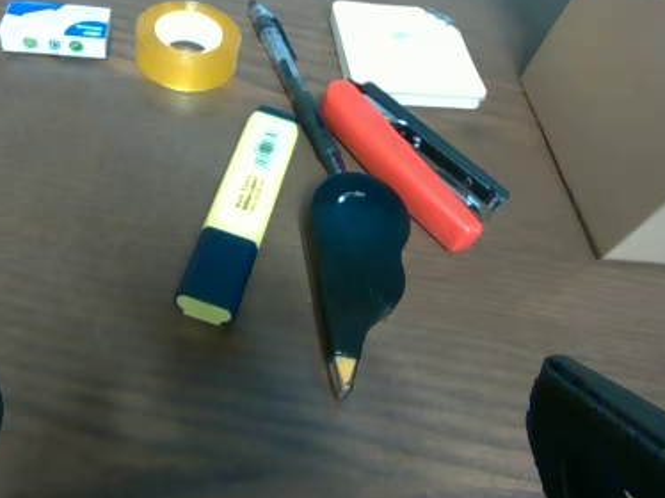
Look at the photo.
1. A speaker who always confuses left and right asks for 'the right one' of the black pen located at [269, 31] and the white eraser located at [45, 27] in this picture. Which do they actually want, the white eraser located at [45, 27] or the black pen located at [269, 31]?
the white eraser
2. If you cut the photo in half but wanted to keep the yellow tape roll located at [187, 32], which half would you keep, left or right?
left
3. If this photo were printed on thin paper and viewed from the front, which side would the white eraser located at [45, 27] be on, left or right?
left
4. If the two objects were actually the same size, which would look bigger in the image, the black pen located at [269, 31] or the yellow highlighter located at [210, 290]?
the yellow highlighter
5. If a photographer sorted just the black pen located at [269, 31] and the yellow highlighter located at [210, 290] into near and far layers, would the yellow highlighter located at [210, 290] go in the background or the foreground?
the foreground
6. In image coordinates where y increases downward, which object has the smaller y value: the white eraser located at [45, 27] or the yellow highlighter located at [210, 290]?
the white eraser
